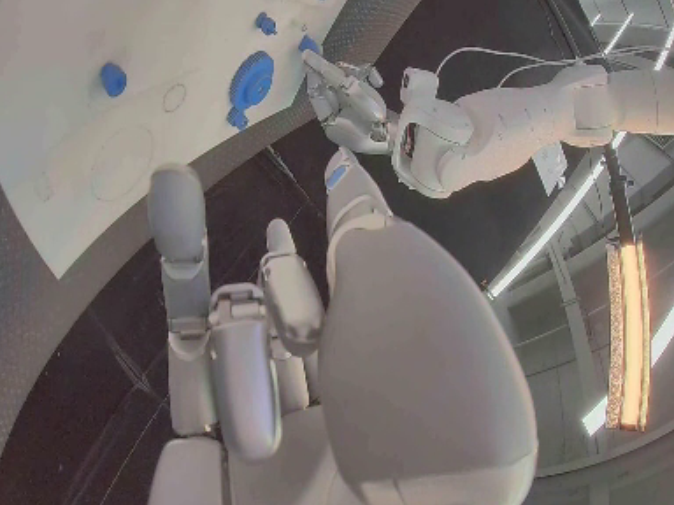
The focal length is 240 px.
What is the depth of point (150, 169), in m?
0.179
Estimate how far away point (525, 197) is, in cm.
100.4
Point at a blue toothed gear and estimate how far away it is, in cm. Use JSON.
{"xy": [251, 83], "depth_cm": 21.9}
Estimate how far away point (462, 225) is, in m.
1.102
